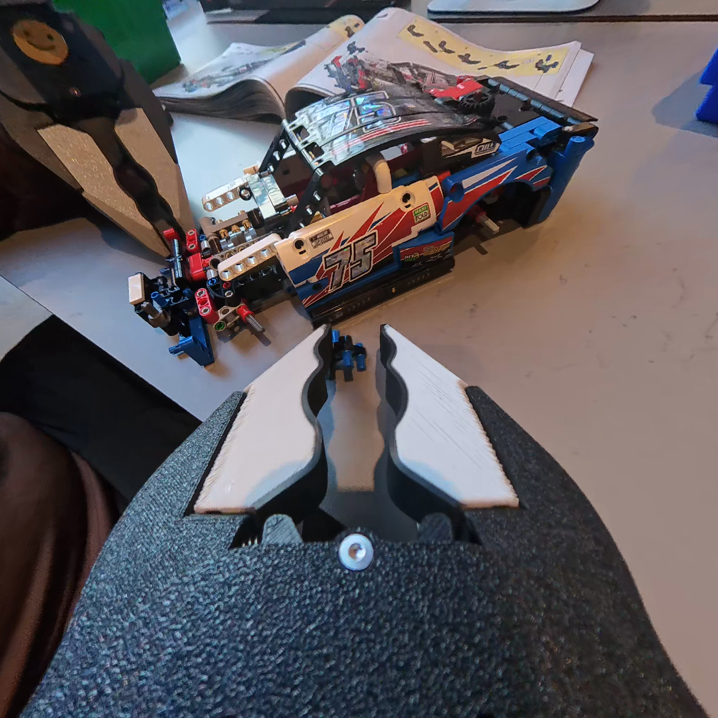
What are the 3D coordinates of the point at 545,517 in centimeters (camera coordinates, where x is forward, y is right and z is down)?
(6.1, 3.8, 3.2)

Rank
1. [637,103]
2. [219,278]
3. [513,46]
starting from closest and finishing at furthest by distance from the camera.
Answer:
[219,278] → [637,103] → [513,46]

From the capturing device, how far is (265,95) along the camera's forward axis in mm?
316

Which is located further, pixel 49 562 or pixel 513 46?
pixel 513 46

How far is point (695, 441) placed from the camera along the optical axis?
128 mm

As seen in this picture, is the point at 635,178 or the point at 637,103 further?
the point at 637,103

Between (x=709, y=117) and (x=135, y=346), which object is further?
(x=709, y=117)

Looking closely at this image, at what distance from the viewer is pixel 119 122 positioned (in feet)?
0.690

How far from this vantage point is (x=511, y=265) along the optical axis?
0.627 ft

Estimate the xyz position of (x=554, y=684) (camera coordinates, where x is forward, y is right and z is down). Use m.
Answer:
(0.039, 0.025, 0.042)

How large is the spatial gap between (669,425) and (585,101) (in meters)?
0.300

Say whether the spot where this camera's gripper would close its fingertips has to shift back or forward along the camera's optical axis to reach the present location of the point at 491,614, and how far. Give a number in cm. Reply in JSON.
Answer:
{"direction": "back", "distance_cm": 10.8}

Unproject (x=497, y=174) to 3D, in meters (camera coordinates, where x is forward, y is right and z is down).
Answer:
(0.163, 0.075, -0.099)

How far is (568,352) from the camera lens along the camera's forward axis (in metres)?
0.157

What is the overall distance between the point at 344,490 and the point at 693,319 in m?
0.197

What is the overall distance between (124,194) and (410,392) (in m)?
0.249

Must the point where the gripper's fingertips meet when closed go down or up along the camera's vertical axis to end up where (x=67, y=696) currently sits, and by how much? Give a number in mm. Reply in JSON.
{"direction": "down", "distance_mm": 59}

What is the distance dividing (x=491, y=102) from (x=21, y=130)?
0.292 metres

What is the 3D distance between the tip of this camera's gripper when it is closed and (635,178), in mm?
234

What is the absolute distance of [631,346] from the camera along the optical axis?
0.503ft

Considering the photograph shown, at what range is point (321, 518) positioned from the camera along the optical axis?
0.139 m

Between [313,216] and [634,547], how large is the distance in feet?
0.665

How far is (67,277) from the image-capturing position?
0.253 meters

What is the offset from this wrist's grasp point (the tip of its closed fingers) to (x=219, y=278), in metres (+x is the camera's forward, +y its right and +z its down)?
(0.028, -0.083, -0.034)

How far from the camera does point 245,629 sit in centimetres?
4.3

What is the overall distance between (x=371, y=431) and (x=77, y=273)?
0.934ft

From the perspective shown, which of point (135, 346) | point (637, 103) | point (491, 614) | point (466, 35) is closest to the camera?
point (491, 614)
